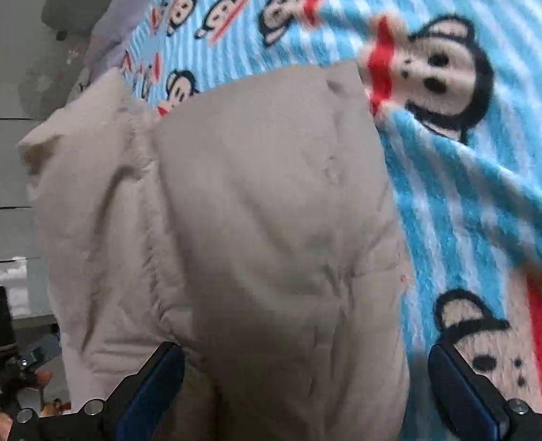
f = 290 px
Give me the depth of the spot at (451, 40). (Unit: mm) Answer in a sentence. The camera is 89 millimeters from the spot at (451, 40).
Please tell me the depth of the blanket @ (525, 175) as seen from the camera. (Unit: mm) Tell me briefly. About 78 millimeters from the camera.
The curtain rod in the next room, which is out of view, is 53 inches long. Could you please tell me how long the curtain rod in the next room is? The curtain rod in the next room is 53 inches long.
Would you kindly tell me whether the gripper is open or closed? It is open.
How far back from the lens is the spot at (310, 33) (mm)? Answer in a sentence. Its depth is about 135 millimeters.
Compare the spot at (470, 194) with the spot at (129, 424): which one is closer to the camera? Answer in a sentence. It looks like the spot at (129, 424) is nearer.
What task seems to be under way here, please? Handling or folding fabric items
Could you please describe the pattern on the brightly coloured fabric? It has light and darker blue stripes with cartoon animal faces in black, white and red.
